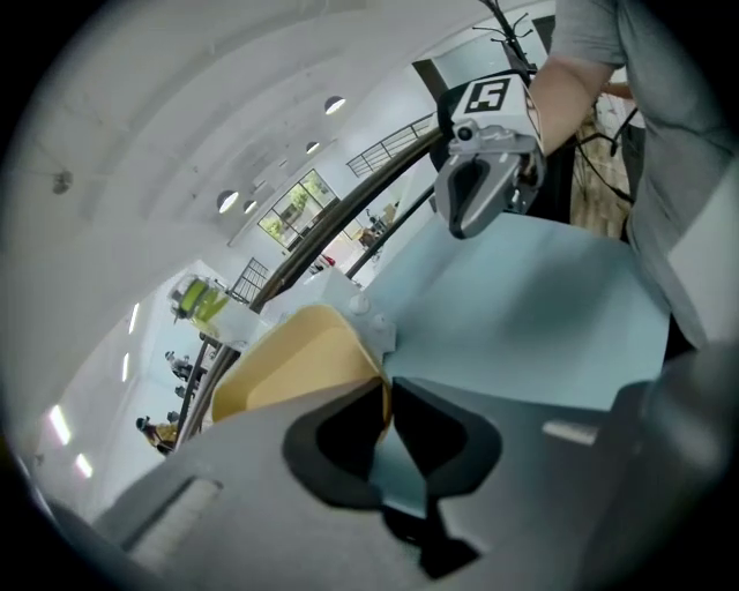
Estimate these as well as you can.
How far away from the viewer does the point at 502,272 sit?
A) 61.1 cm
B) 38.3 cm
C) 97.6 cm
B
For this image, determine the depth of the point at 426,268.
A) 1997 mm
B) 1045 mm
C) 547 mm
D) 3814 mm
C
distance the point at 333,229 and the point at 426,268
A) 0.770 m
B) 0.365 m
B
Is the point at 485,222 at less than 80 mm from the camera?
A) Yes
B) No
B
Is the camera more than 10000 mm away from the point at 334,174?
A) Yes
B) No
B
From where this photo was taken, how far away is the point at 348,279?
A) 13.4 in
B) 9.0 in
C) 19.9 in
A
